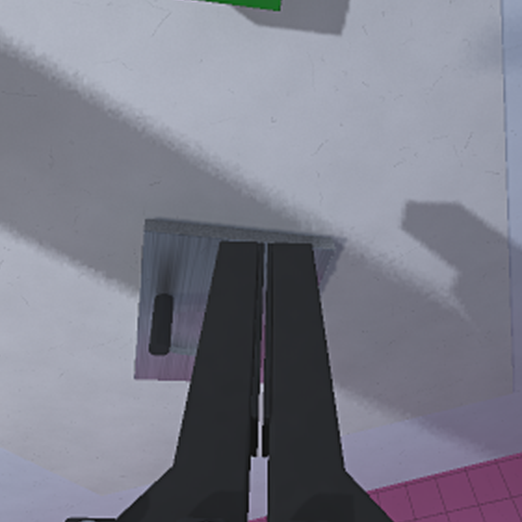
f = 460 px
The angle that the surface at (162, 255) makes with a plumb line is 90 deg.
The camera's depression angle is 43 deg.
